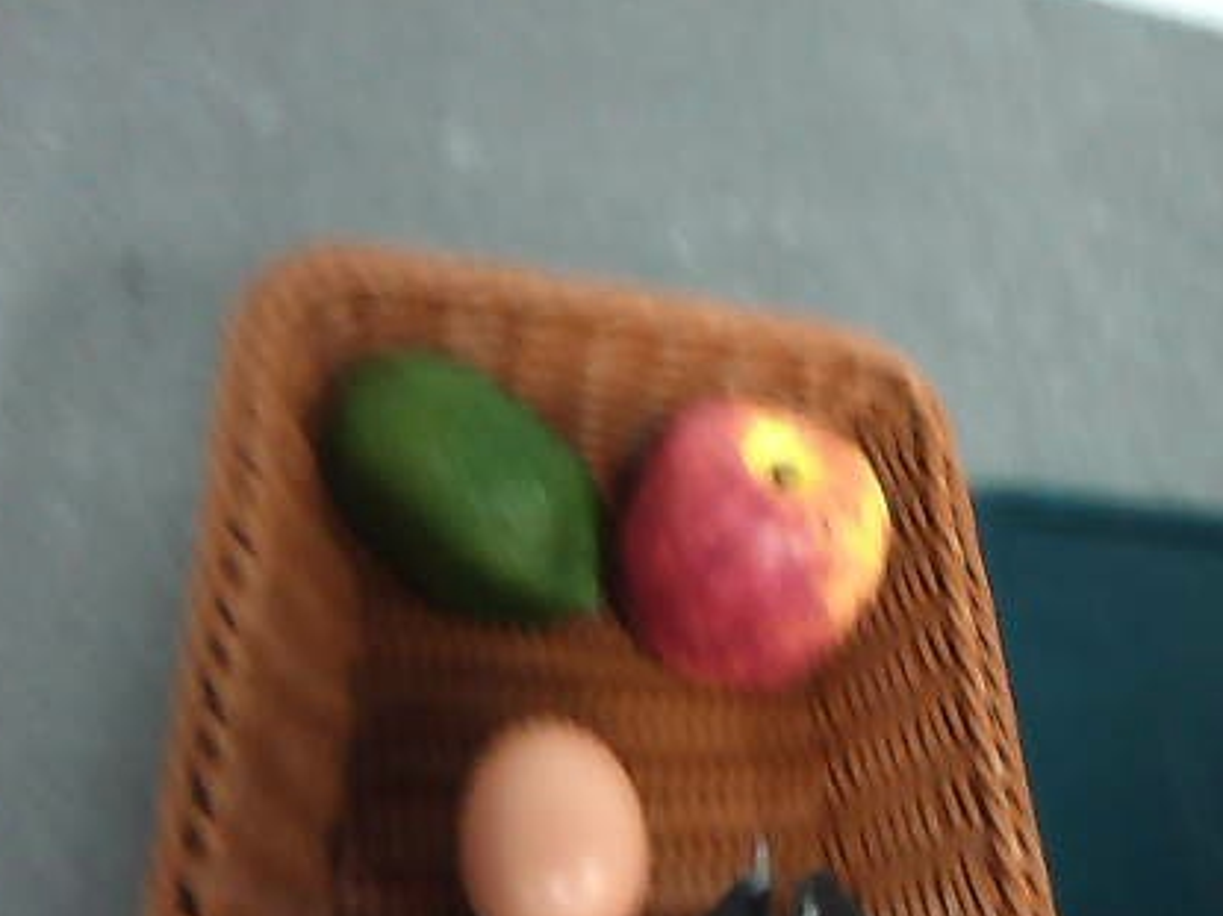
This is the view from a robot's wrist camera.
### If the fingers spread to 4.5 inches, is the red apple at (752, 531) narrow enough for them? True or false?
true

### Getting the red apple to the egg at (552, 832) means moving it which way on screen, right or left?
left

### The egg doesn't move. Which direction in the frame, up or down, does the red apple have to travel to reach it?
down

